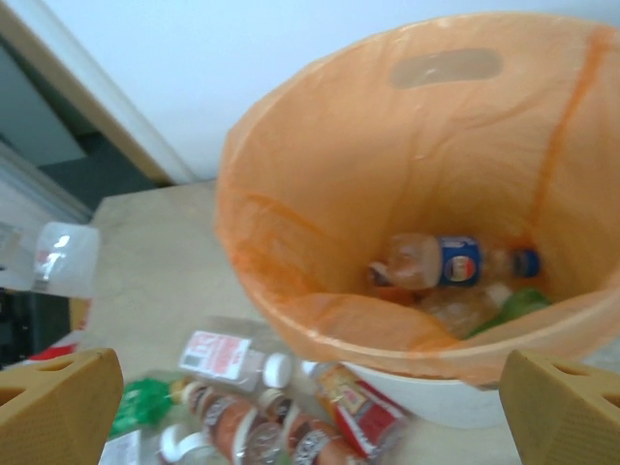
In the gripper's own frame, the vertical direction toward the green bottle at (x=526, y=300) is down.
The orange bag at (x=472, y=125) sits 32 centimetres from the gripper's fingertips.
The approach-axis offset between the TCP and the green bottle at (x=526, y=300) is 21 centimetres.
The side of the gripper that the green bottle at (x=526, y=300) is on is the right.
